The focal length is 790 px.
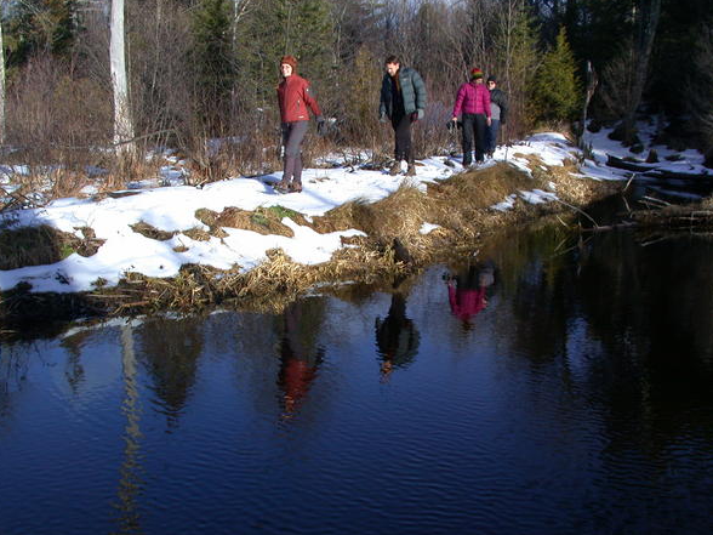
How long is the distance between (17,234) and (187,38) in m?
16.8

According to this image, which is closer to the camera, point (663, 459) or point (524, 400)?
point (663, 459)

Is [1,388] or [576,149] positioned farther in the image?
[576,149]

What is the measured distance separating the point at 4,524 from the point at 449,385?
347cm

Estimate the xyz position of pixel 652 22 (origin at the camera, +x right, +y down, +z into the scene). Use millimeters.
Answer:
(11947, -9870, 31855)

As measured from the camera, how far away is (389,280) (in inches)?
404

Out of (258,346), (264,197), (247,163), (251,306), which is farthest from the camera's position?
(247,163)

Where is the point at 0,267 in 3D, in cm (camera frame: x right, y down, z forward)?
(-407, 0, 903)

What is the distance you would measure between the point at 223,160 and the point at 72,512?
962 cm

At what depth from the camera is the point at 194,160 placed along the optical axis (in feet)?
44.8

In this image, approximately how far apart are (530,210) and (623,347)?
8226 mm

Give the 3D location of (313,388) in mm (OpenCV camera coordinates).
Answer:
(-355, 999, 6512)

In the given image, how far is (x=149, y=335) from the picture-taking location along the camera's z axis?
7.97 m

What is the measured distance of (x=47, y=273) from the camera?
9.05 metres

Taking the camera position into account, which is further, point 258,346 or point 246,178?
point 246,178

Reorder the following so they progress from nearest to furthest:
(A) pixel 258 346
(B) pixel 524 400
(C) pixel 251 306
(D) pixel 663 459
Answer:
(D) pixel 663 459
(B) pixel 524 400
(A) pixel 258 346
(C) pixel 251 306

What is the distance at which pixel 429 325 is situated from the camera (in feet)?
27.0

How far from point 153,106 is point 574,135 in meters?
17.0

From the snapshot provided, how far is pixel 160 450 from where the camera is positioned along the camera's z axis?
5.46 m

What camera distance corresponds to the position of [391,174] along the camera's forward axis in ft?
45.5

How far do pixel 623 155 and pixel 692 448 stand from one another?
86.9 feet

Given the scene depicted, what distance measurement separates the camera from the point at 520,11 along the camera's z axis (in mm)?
27846

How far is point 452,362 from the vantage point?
7.11 metres
